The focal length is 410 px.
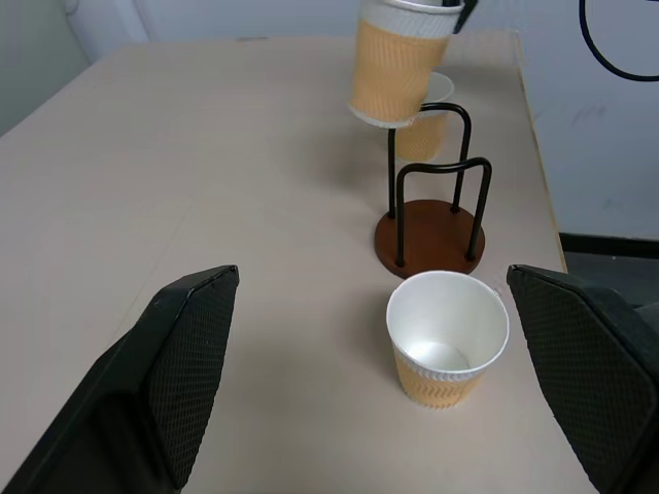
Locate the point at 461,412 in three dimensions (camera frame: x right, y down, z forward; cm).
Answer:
(9.3, 11.6, 28.7)

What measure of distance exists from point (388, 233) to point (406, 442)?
0.615ft

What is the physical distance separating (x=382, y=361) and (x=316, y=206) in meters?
0.189

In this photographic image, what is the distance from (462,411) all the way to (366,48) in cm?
26.9

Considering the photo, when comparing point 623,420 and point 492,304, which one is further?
point 492,304

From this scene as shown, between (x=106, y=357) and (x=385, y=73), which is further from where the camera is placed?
(x=385, y=73)

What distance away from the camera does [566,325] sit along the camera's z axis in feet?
0.257

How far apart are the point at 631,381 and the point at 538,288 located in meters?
0.031

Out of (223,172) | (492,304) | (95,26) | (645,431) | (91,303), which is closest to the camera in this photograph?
(645,431)

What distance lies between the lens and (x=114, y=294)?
0.392 m

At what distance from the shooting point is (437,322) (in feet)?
0.970

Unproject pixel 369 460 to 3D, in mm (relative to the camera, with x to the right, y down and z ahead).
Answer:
(26, 143, 273)

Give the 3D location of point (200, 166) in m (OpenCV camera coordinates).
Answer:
(-0.164, -0.104, 0.513)

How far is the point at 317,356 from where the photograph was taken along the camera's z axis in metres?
0.324

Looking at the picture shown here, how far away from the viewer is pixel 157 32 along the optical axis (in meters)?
0.916

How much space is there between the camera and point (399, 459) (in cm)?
27.1

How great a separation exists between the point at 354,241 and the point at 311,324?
0.099 metres

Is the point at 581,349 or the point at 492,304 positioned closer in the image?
the point at 581,349

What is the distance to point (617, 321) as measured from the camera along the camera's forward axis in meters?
0.067

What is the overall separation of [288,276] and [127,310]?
15.5 centimetres

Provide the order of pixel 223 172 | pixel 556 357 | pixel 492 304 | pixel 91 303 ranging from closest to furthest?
1. pixel 556 357
2. pixel 492 304
3. pixel 91 303
4. pixel 223 172

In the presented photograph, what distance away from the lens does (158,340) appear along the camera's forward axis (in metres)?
0.065

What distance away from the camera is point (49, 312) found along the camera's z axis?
387 millimetres
